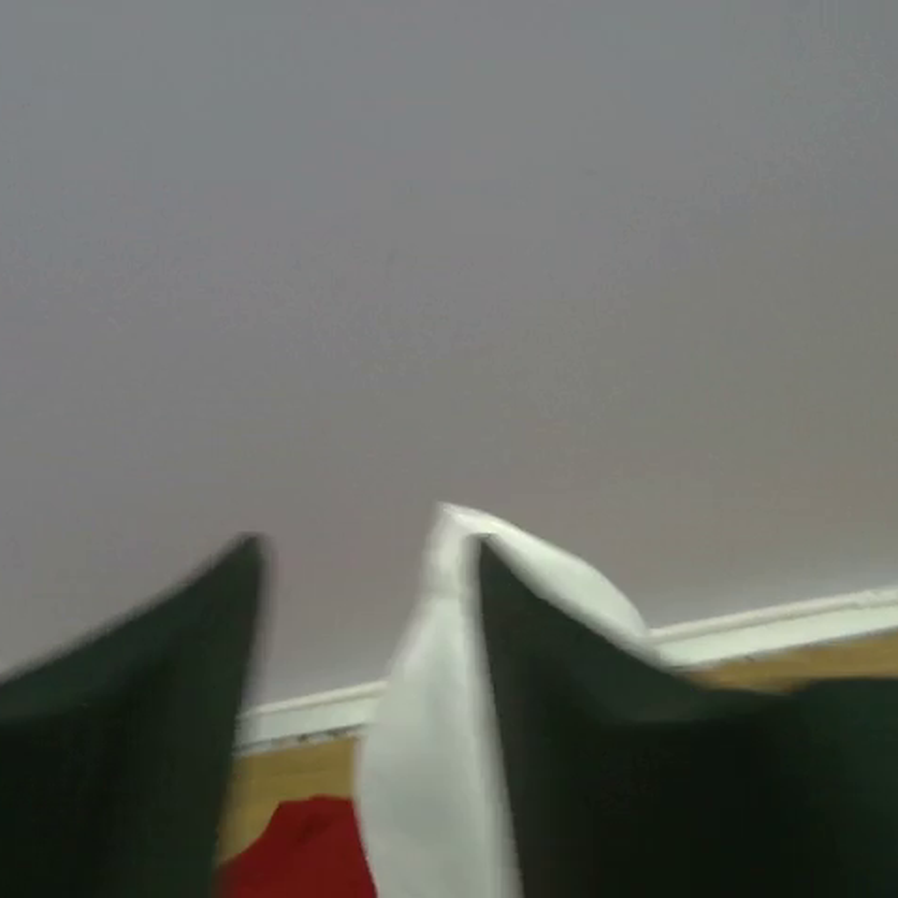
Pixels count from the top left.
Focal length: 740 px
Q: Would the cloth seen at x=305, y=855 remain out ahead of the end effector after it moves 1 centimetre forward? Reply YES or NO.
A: YES.
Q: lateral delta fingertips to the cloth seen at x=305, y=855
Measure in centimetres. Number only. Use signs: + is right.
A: -5.2
